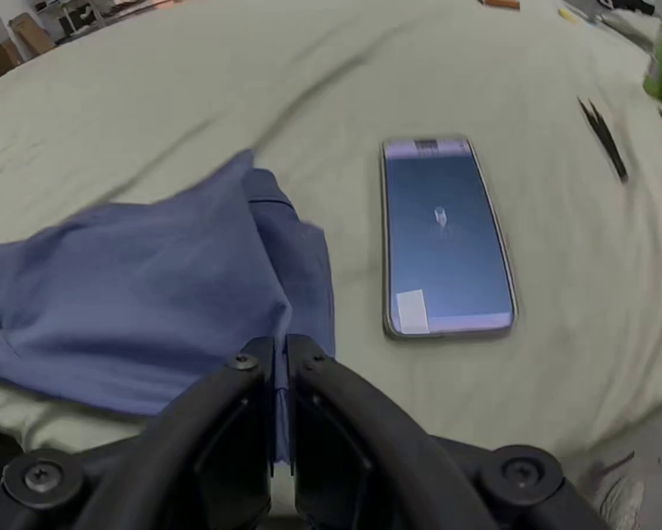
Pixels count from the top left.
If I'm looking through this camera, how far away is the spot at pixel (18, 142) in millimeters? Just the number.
369

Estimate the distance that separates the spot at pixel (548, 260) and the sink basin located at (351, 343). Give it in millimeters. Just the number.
not in view

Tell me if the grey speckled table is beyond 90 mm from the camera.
grey speckled table not found

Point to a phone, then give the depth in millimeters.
(444, 239), 199 mm

